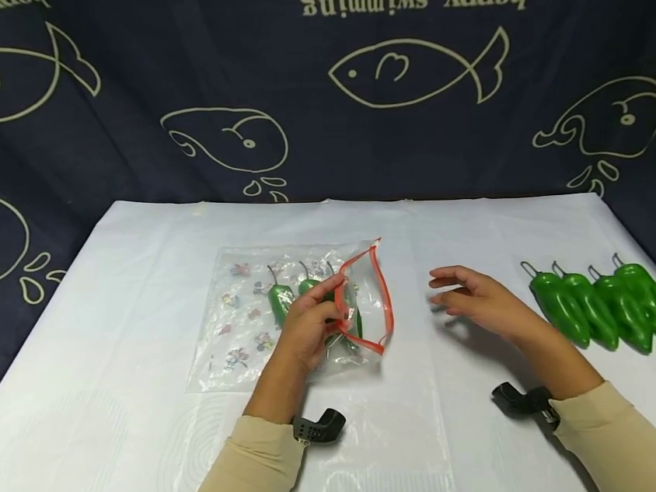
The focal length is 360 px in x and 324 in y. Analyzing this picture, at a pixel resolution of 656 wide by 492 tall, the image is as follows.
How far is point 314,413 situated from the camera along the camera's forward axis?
1.494 feet

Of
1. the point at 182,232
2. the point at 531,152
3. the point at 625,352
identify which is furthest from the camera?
the point at 182,232

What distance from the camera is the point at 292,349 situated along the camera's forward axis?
41.9cm

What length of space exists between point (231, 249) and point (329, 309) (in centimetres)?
27.1

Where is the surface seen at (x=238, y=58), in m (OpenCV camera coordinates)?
(-0.117, -0.272, 0.474)

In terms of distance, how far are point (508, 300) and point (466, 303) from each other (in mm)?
45

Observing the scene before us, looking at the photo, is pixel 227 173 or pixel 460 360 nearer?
pixel 460 360

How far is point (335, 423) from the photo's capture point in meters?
0.410

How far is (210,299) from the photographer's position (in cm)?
57.5

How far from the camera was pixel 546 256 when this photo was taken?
615mm

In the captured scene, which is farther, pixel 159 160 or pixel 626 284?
pixel 159 160

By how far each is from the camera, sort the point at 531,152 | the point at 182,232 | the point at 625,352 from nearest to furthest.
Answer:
1. the point at 625,352
2. the point at 531,152
3. the point at 182,232

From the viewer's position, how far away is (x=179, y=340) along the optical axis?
0.531 meters

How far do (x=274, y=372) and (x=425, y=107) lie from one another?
0.456m

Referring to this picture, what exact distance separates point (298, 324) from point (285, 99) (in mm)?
356

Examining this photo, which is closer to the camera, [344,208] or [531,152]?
[531,152]

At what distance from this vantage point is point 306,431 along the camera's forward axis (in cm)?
39.9

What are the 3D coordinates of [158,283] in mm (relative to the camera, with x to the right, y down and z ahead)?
(-285, 71, 606)

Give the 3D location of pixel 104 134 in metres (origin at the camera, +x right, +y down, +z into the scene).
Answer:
(-0.392, -0.218, 0.631)

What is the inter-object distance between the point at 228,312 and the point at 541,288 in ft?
1.566

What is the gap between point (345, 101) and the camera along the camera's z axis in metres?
0.527

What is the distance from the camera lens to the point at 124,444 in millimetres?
440

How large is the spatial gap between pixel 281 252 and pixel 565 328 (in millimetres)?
443
